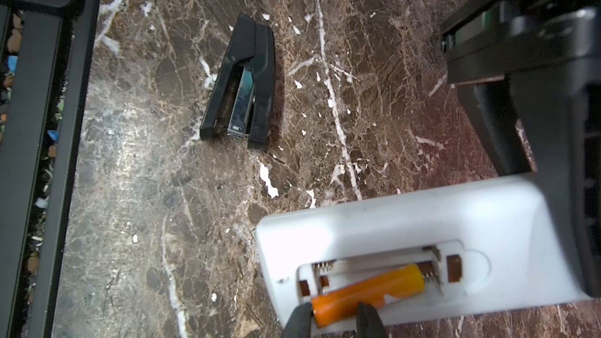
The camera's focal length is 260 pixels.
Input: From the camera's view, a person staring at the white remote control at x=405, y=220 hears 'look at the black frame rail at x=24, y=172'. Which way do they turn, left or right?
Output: left
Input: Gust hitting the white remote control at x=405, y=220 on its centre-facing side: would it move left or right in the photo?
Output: right
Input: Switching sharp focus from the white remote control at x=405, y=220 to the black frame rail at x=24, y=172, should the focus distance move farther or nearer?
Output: farther
